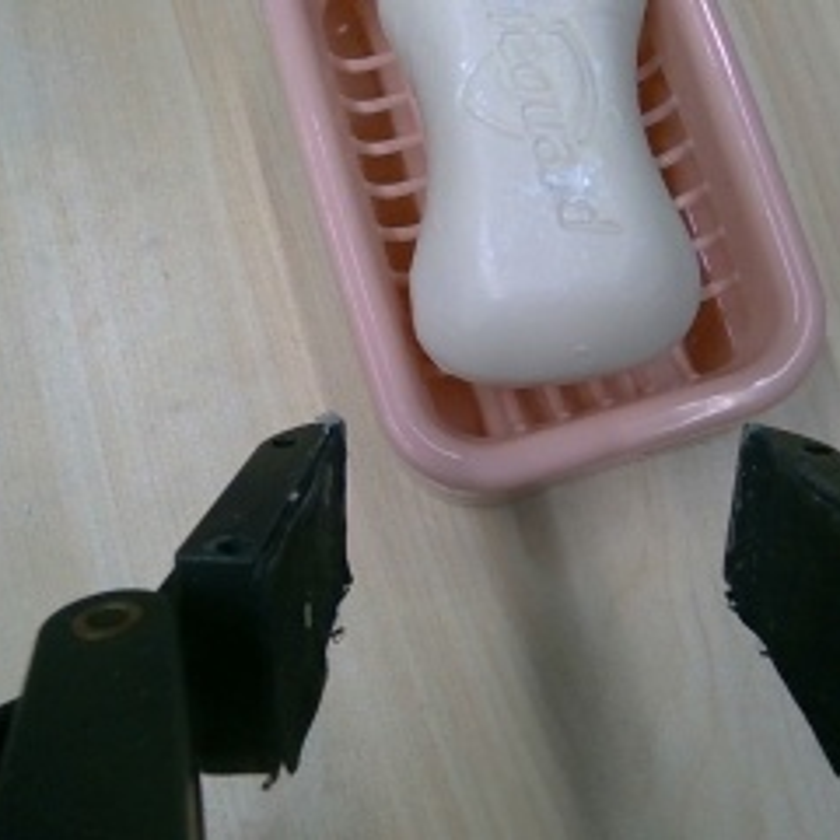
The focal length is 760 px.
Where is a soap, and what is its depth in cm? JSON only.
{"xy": [547, 194], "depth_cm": 12.4}
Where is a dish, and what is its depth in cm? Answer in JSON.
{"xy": [778, 264], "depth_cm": 14.0}
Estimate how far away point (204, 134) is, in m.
0.177
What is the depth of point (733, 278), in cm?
15.0
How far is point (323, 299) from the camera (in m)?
0.171
